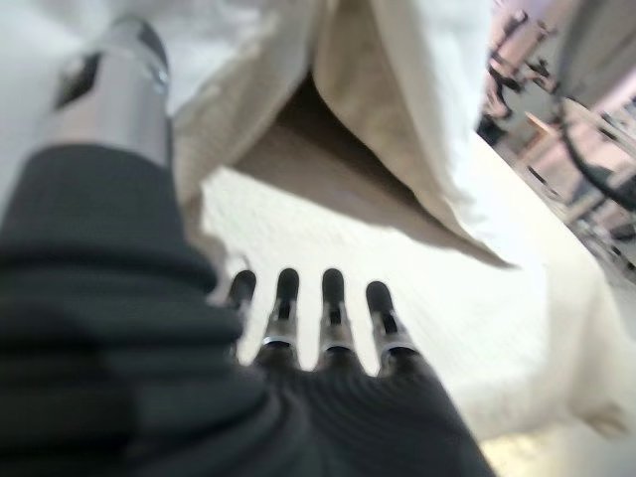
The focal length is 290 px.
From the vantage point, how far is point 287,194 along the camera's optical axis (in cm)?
28.3

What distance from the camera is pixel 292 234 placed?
10.42 inches

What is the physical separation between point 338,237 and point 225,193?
117mm

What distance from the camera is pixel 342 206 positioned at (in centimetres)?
31.3

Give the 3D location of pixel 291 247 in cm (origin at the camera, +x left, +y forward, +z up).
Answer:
(0.1, 25.8, -0.6)

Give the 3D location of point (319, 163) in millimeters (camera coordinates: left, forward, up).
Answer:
(-29, 326, 86)

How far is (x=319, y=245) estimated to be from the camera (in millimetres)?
274

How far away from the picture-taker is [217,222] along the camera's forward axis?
23.4 cm

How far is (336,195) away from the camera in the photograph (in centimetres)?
31.6

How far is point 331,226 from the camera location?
29.2 cm

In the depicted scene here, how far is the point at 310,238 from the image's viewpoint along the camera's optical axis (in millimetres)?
273

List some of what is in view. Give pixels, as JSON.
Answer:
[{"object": "cloth", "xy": [417, 119]}]
